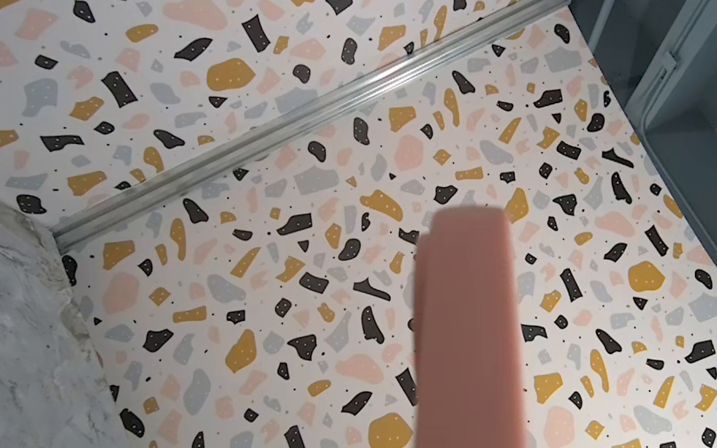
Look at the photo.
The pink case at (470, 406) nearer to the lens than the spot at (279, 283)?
yes
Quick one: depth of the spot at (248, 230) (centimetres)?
Estimated at 86.1 cm.
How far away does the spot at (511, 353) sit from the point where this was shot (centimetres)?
Close to 6.5 cm.
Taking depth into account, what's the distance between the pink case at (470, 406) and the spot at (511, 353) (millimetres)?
Straight line: 10 mm.
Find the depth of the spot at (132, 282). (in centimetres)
Roughly 84.7 cm.
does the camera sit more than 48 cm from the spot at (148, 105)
yes
